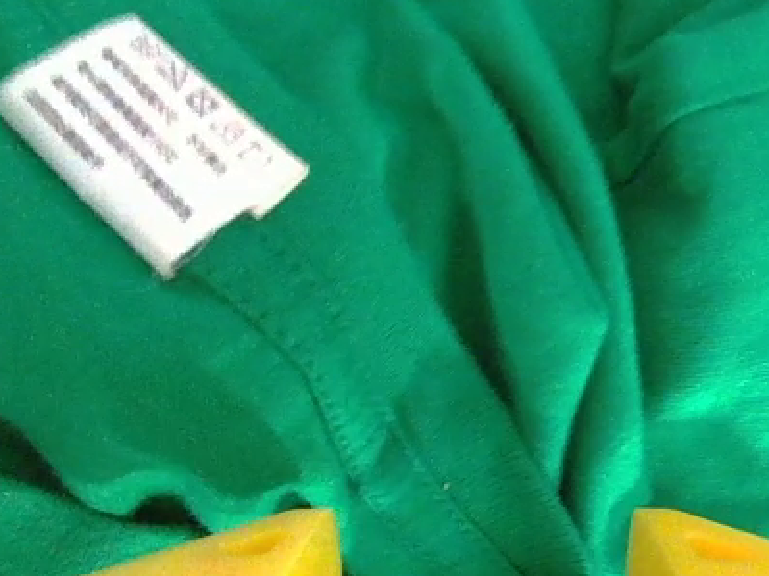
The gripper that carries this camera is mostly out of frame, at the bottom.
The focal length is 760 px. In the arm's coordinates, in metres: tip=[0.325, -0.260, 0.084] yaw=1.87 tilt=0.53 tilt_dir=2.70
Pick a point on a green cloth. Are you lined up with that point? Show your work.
Green cloth: pixel (610, 73)
Spot straight below the gripper: (420, 481)
Gap right in the image ≈ 0.050 m
Gap up in the image ≈ 0.071 m
Image right, in the arm's axes = (cos(yaw), sin(yaw)) = (cos(1.87), sin(1.87)) = (-0.295, 0.956)
Image up, in the arm's axes = (-sin(yaw), cos(yaw)) = (-0.956, -0.295)
Move = gap right × image right + gap up × image up = 0.050 × (-0.295, 0.956) + 0.071 × (-0.956, -0.295) = (-0.083, 0.027) m
Target = tip + move = (0.325, -0.260) + (-0.083, 0.027) = (0.242, -0.233) m
Distance to move = √((-0.083)² + 0.027²) = 0.087 m
Lined up (within 0.02 m)? 0.087 ≥ 0.02, so no
